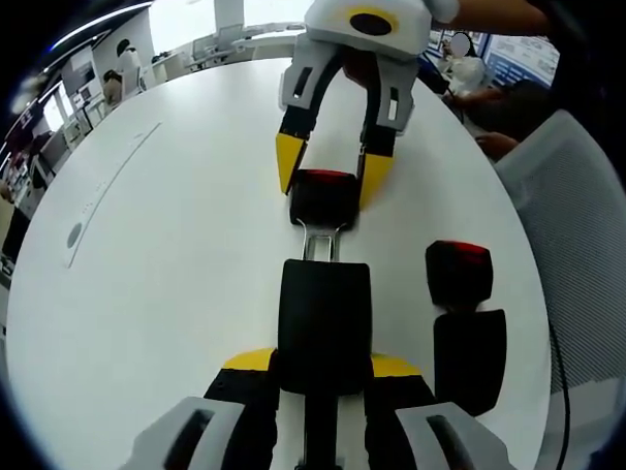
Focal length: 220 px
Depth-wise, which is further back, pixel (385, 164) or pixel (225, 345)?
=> pixel (385, 164)
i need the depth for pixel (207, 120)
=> around 27.3 cm
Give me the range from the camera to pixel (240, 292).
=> around 14.1 cm
